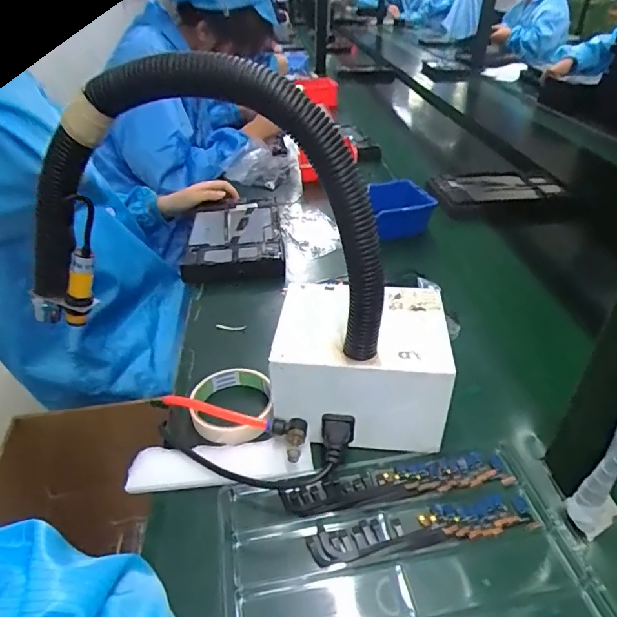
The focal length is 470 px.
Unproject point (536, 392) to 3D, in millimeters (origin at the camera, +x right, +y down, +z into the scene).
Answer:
(385, 141, 798)

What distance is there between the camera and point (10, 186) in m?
0.42

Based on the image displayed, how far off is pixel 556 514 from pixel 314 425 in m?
0.21

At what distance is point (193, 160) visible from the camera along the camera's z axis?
1.01 metres

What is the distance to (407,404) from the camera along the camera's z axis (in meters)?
0.41

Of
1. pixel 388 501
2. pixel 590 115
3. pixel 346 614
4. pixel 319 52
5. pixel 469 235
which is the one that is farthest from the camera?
pixel 319 52

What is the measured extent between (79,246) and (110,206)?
0.45 m

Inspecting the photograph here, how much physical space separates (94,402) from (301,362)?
19.66 inches

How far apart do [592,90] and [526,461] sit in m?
1.63

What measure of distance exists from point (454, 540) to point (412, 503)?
0.04 metres

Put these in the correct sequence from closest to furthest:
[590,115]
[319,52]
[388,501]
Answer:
[388,501] < [590,115] < [319,52]

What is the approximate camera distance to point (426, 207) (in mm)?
779

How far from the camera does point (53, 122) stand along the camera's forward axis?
418 mm

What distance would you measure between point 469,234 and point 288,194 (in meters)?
0.41

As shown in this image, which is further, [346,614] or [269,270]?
[269,270]

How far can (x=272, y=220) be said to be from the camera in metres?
0.81

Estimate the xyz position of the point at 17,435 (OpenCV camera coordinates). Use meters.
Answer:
(-0.436, 0.190, 0.706)

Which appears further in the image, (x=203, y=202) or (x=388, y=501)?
(x=203, y=202)

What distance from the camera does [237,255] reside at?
0.73 meters

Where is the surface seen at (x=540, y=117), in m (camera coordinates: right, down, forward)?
(0.857, -0.707, 1.743)

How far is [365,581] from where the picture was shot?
345mm

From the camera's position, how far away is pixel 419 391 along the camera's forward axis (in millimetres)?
398
